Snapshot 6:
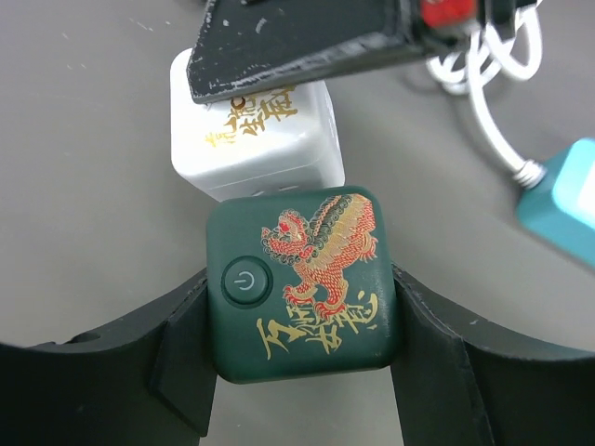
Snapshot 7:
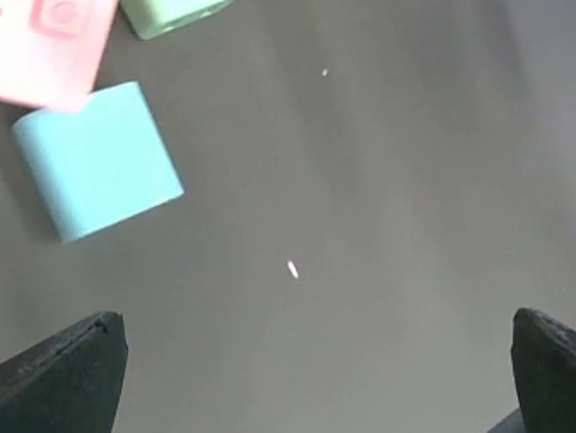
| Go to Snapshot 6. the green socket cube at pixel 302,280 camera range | 4.2 inches |
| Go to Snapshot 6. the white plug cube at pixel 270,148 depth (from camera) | 4.9 inches |
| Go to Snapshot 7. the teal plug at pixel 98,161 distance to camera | 8.7 inches |
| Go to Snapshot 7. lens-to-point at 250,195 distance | 10.9 inches |
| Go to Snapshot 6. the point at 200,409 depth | 4.2 inches |
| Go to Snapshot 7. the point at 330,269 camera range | 11.6 inches |
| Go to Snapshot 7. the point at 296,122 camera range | 11.6 inches |
